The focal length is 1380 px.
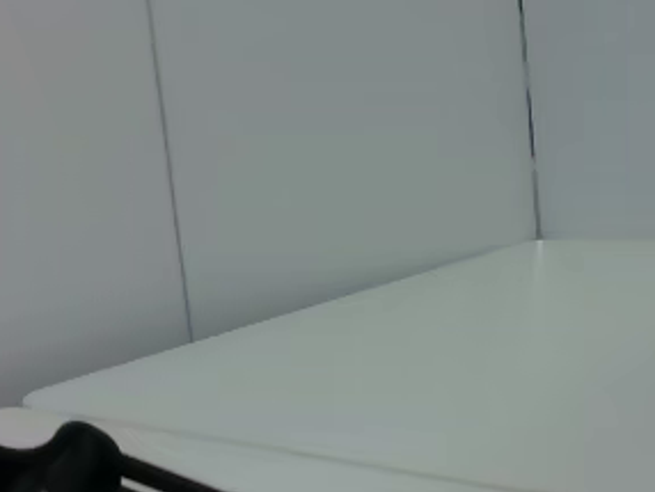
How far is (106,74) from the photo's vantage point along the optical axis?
993 mm

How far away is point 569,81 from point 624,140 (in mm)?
75

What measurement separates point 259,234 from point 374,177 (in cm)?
13.0

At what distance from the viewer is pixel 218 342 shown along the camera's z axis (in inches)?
39.81

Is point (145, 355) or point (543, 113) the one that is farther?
point (543, 113)

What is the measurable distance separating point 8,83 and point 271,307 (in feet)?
0.949

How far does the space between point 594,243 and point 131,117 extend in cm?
46.7

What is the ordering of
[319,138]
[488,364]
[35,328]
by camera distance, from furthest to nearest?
[319,138]
[35,328]
[488,364]

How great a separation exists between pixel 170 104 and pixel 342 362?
25.9 cm

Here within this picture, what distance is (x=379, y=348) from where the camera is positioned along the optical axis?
0.924 metres

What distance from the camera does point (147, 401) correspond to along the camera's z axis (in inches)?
33.44

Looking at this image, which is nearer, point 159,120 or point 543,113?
point 159,120

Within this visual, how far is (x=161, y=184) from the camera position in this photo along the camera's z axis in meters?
1.031

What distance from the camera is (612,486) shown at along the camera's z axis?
0.603m

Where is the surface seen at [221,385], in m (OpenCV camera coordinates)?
(-0.067, 0.088, 0.868)

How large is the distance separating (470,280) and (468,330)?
0.198 m

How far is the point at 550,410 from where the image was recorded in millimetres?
732

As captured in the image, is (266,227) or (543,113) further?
(543,113)

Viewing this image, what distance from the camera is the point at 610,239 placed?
126.6 centimetres

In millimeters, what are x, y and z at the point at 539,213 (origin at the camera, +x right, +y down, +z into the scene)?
(200, -30, 1311)

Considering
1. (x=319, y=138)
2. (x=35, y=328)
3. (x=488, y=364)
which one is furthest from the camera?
(x=319, y=138)

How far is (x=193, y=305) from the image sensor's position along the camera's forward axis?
3.473 ft

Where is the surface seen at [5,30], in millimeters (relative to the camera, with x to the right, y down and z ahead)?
(-218, -146, 938)
